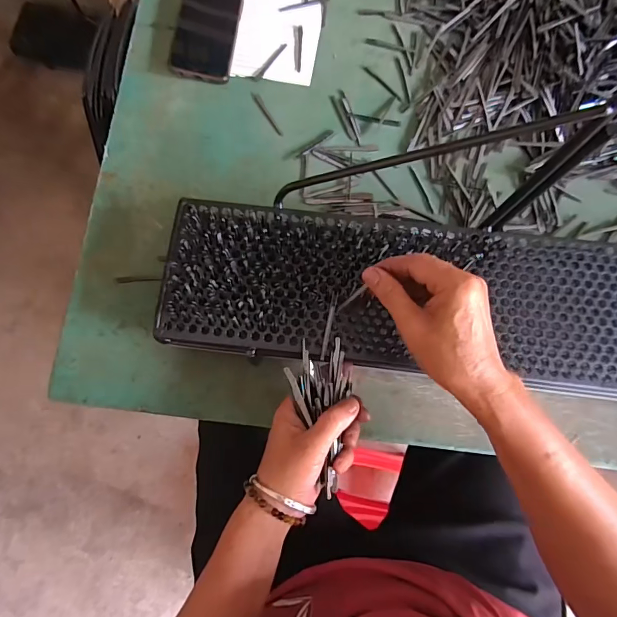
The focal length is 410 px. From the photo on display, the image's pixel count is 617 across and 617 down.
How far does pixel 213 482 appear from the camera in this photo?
0.489 m

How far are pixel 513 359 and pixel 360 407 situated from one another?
155mm

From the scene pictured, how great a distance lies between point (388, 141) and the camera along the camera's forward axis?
0.508 meters

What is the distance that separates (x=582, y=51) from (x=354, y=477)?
33.62 inches

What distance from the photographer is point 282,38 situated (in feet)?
1.764

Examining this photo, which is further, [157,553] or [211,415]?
[157,553]

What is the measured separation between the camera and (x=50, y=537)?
0.936 meters

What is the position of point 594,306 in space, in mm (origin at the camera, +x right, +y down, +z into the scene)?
(267, -1, 399)

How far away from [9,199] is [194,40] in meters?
0.835

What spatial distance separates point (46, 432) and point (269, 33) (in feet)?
3.361

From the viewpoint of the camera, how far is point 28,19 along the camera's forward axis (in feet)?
3.856

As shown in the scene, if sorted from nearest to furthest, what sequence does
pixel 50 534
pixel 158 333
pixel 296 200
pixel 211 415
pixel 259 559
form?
pixel 259 559, pixel 158 333, pixel 211 415, pixel 296 200, pixel 50 534

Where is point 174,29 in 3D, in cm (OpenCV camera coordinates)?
(-17.0, -35.1, 51.3)

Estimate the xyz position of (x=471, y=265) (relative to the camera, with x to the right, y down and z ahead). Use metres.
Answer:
(0.155, -0.041, 0.401)

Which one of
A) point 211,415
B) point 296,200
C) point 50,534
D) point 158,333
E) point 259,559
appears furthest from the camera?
point 50,534

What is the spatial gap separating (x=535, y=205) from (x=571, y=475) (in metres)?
0.328

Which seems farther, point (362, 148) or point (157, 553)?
point (157, 553)

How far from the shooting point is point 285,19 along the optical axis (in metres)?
0.543

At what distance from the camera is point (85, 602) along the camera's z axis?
925mm

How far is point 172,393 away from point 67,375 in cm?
11.4

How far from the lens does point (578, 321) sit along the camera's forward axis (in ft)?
1.289

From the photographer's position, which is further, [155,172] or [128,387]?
[155,172]

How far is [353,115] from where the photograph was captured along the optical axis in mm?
515
